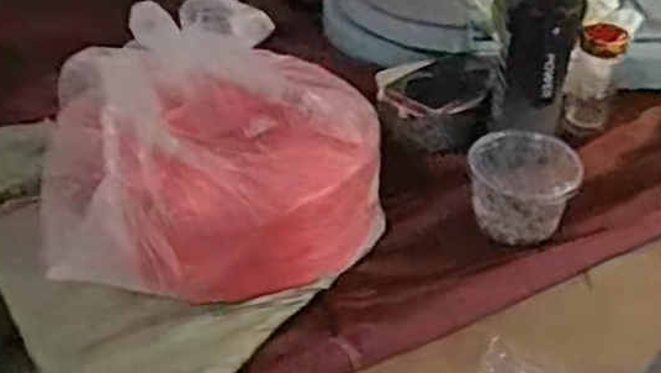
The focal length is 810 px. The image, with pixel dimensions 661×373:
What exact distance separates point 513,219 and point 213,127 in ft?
1.018

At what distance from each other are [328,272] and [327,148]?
0.372ft

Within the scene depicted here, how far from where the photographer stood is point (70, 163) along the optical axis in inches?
26.86

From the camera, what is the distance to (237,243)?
0.689 m

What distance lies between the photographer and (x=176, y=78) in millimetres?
759

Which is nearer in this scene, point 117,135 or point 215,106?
point 117,135

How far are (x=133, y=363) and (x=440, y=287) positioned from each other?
0.930ft

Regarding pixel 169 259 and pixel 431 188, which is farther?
pixel 431 188

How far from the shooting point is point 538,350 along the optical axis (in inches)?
27.55

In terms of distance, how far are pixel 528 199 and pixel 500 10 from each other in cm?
20.9

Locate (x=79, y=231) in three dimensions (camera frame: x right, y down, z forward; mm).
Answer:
(-206, 37, 682)

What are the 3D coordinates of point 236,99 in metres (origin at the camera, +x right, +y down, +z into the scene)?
(-0.085, -0.079, 0.739)

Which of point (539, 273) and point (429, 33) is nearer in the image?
point (539, 273)

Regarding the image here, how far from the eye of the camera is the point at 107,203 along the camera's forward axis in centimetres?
66.7

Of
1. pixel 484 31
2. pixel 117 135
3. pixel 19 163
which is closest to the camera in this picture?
pixel 117 135

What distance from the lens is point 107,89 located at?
0.732m

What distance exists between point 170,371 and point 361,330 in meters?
0.166

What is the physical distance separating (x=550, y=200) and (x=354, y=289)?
206 millimetres

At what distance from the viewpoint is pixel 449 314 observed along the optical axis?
731mm

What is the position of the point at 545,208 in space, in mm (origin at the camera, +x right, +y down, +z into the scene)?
(208, 21, 775)

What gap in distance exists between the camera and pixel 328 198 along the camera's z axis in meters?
0.706

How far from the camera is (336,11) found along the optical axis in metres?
1.050

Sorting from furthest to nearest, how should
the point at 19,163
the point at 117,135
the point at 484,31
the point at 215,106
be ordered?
the point at 484,31 > the point at 19,163 > the point at 215,106 > the point at 117,135
